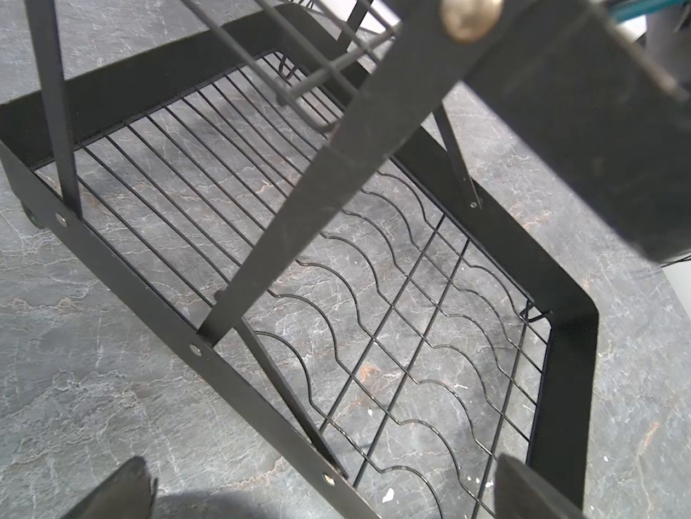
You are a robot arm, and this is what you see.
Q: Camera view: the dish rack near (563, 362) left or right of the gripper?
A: right
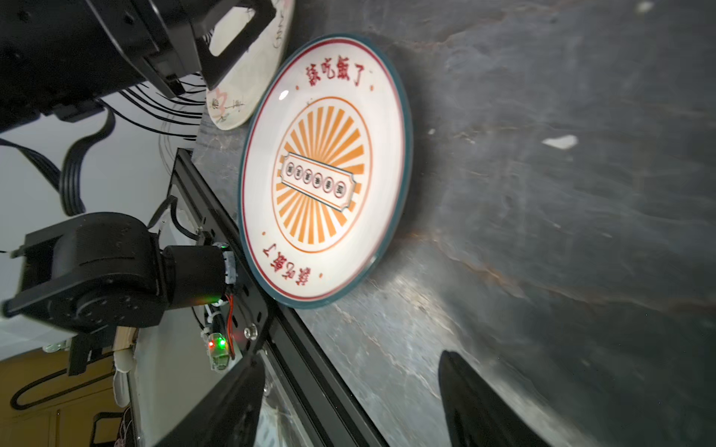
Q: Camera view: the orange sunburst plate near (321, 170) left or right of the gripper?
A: left
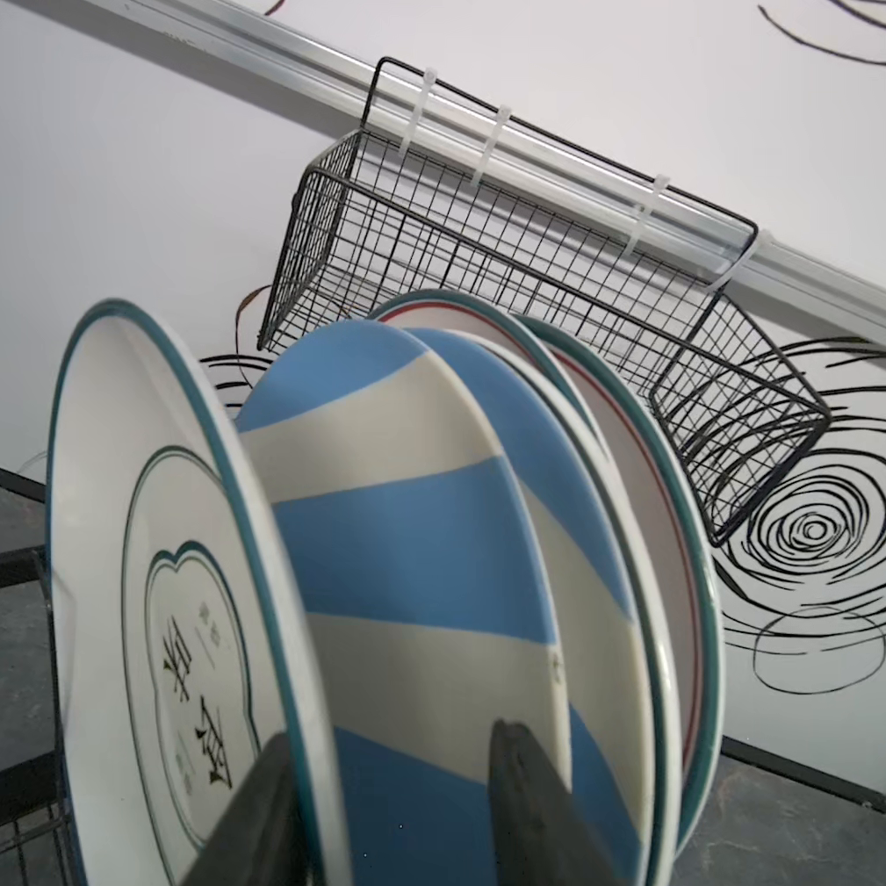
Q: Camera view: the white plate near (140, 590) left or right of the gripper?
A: left
